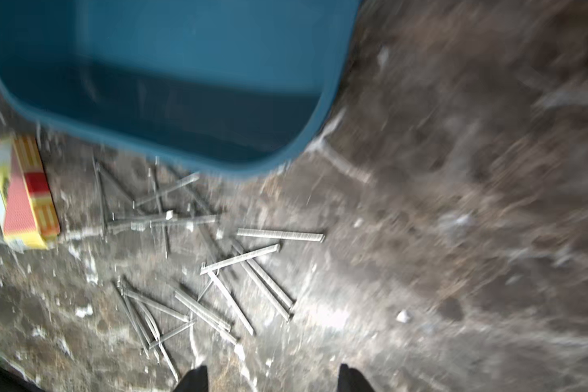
(1) What forward advance puts the fingertips level with the storage box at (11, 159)? Tell me briefly.
Solution: 0.205 m ahead.
(2) The storage box is on the left or the right of the end effector? Tell me briefly.
Solution: Going by the photo, left.
(3) Give the vertical distance between the gripper's pointing direction and the storage box in the hand-mounted camera view. Answer in a sentence.
Solution: Jog 0.021 m up.
